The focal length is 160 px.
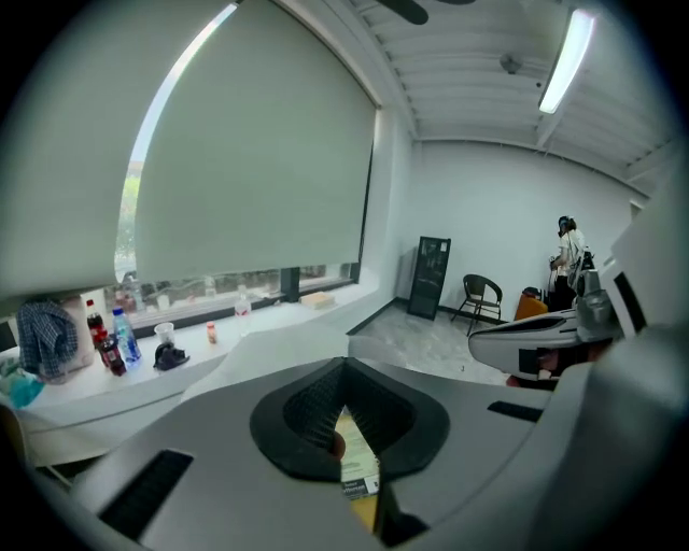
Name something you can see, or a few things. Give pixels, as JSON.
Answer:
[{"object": "book", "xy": [355, 457]}]

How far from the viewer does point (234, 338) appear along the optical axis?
594mm

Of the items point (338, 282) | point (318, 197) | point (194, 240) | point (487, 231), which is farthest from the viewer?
point (487, 231)

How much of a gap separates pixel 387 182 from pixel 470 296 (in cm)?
171.8

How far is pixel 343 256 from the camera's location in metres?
1.49

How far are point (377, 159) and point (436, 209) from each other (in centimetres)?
121.4

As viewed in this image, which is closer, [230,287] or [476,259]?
[230,287]

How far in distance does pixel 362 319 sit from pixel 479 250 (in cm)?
196.0

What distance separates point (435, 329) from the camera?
164.7 cm

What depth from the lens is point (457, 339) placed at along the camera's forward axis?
4.679ft

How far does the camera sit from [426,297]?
1949mm

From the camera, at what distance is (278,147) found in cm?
70.8

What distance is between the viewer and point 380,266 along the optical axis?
1685 millimetres

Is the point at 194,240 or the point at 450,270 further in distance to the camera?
the point at 450,270

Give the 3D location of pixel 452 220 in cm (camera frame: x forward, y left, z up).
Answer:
(203.0, -160.9, 80.5)

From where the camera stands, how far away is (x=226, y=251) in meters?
0.64

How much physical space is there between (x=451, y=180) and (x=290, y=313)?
2.73 meters

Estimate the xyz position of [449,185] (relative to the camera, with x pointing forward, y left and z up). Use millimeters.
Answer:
(1973, -1594, 1335)
